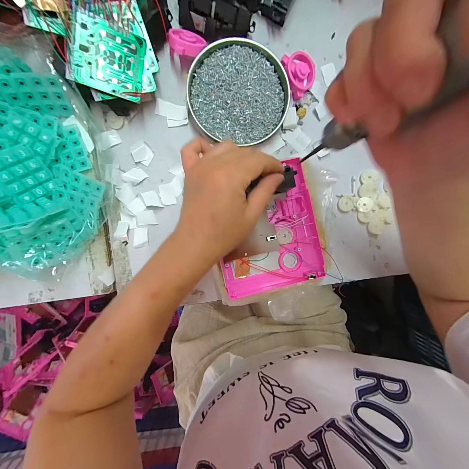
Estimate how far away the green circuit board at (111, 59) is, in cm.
24.0
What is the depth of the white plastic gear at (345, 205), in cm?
31.8
